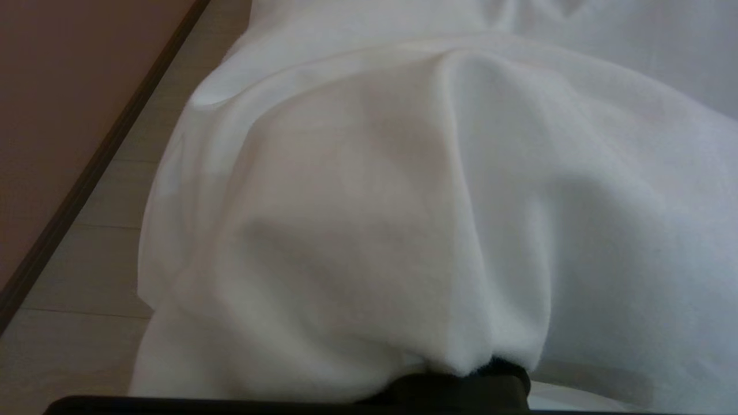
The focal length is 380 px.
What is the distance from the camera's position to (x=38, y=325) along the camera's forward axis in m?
0.741

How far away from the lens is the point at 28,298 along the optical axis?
0.772 meters

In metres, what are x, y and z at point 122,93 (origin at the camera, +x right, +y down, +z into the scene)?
(-0.684, -0.330, 1.028)

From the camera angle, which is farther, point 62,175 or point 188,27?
point 188,27

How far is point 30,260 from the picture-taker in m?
0.786

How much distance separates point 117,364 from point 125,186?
17.20 inches

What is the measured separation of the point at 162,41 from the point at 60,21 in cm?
37.1

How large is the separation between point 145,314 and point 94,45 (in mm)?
691

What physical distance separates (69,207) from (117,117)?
0.940ft

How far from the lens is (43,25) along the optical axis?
2.615 ft

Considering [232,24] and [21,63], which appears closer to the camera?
[21,63]

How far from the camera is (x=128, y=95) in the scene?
1051 mm

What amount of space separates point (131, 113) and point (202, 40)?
367mm

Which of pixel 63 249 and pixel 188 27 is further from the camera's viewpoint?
pixel 188 27

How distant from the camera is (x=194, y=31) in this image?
1.259m

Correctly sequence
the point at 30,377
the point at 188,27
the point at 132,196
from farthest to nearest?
the point at 188,27 → the point at 132,196 → the point at 30,377

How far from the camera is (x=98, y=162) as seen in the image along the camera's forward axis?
3.106 feet

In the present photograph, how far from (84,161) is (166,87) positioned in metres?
0.331

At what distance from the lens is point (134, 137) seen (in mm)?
1012

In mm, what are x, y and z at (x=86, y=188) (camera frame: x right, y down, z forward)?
(-696, -59, 912)

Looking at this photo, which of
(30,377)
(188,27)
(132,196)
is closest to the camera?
(30,377)

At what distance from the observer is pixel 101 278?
31.20 inches

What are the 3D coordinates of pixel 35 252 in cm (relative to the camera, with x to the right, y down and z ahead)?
(-71.7, 8.4, 79.7)
